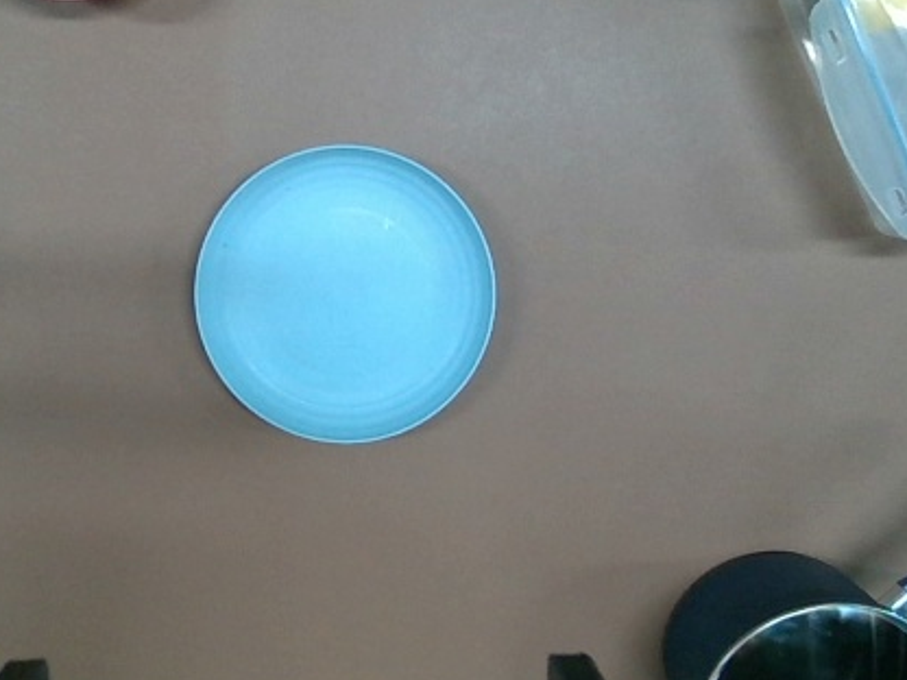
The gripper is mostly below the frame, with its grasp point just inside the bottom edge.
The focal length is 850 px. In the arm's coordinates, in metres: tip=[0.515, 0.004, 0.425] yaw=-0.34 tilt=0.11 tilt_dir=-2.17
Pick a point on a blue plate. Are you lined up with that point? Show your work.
Blue plate: at (345, 295)
Going straight down, the gripper lands at: (353, 310)
Error right in the image ≈ -0.006 m
Error up in the image ≈ 0.010 m
Image right, in the arm's axes = (cos(yaw), sin(yaw)) = (cos(-0.34), sin(-0.34)) = (0.943, -0.333)
Image up, in the arm's axes = (-sin(yaw), cos(yaw)) = (0.333, 0.943)
Move = error right × image right + error up × image up = -0.006 × (0.943, -0.333) + 0.010 × (0.333, 0.943) = (-0.002, 0.011) m
Target = tip + move = (0.515, 0.004) + (-0.002, 0.011) = (0.513, 0.015) m
Distance to move = √((-0.002)² + 0.011²) = 0.011 m
Lined up (within 0.02 m)? 0.011 < 0.02, so yes
